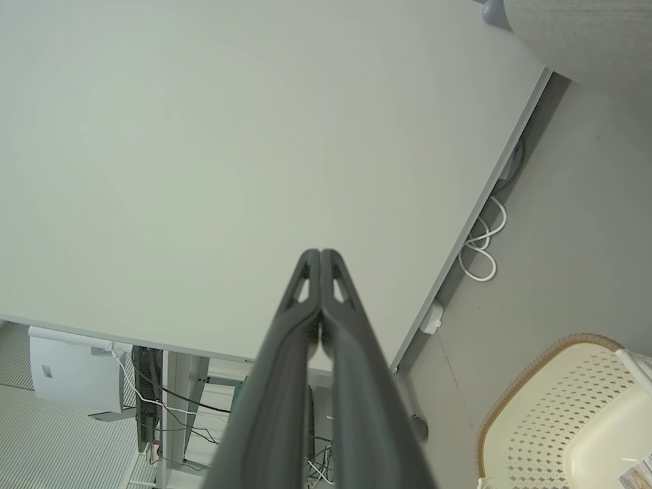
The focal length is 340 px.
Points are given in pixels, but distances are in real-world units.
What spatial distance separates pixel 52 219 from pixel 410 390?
1087 millimetres

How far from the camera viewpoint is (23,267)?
2.625 feet

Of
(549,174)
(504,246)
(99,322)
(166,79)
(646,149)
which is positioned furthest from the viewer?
(99,322)

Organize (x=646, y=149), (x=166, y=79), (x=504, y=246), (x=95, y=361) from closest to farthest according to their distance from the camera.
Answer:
(x=646, y=149) → (x=166, y=79) → (x=504, y=246) → (x=95, y=361)

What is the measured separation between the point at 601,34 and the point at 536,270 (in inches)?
21.09

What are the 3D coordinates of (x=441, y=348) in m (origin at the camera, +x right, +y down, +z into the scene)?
(0.328, 0.296, 0.951)

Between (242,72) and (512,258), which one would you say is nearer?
(242,72)

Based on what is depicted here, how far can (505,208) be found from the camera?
2.651 ft

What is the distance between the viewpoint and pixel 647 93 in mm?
254

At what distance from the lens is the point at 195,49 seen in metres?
0.594

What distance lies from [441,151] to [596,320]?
0.421 metres

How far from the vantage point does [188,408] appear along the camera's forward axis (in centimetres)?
139.9

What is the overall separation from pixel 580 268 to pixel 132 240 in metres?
0.937

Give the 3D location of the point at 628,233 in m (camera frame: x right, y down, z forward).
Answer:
(0.477, -0.017, 0.511)

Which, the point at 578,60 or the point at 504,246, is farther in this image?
the point at 504,246

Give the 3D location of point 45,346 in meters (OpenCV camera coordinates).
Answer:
(-0.878, 0.320, 1.000)

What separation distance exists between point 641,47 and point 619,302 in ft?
1.452

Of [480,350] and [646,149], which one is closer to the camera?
[646,149]

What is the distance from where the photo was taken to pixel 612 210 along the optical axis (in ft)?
1.786

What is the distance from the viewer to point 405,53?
0.620 metres

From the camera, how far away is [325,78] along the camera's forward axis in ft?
2.077

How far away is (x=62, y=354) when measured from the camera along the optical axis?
102.5 centimetres

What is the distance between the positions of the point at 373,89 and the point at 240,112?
0.268 meters
